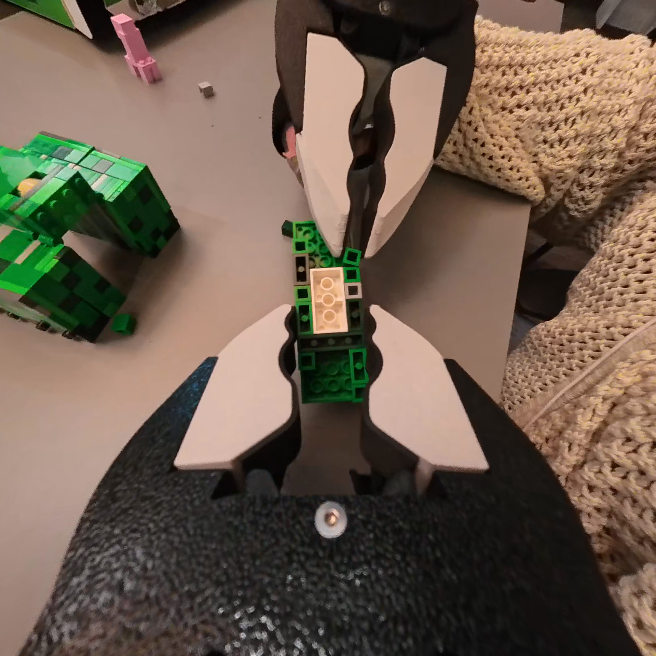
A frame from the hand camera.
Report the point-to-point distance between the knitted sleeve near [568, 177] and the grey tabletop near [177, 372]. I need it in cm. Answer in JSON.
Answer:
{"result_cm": 33.8}
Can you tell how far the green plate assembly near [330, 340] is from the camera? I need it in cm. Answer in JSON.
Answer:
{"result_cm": 13.0}
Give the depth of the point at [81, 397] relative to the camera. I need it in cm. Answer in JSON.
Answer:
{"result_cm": 15.0}
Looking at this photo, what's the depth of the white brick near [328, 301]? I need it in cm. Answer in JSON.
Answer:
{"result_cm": 13.5}
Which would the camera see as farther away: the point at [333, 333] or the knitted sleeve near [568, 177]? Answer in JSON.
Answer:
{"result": "knitted sleeve near [568, 177]"}
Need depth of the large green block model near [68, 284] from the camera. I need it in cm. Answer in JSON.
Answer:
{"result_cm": 13.8}
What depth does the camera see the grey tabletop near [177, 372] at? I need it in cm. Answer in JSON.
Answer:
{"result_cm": 16.1}
